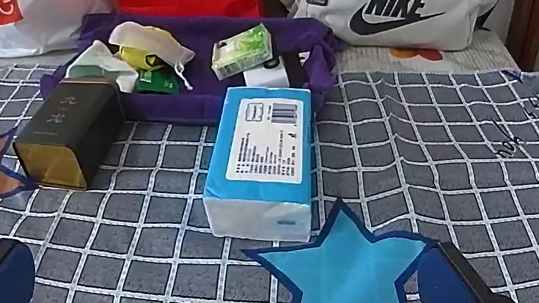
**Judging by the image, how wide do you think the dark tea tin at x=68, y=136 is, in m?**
0.090 metres wide.

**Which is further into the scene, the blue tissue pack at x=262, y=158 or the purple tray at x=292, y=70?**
My answer is the purple tray.

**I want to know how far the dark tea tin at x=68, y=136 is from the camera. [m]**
I'd estimate 0.426 metres.

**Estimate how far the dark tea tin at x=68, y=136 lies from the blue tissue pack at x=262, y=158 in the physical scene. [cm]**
They're about 19.1 centimetres apart.

